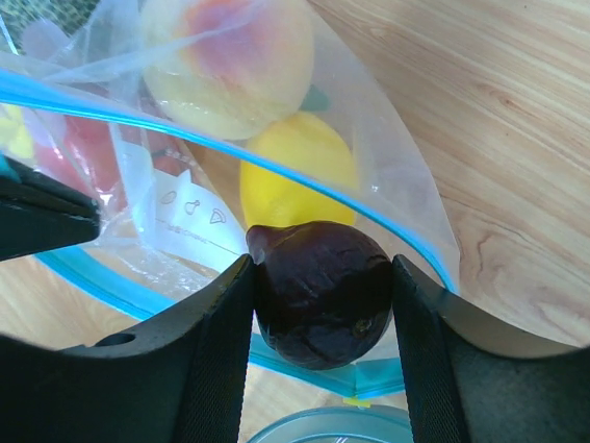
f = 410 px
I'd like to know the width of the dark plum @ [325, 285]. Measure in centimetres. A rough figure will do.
4 centimetres

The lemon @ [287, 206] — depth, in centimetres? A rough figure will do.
18 centimetres

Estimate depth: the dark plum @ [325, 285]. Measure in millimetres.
124 millimetres

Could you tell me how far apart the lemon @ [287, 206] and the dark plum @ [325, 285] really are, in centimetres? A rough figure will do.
6 centimetres

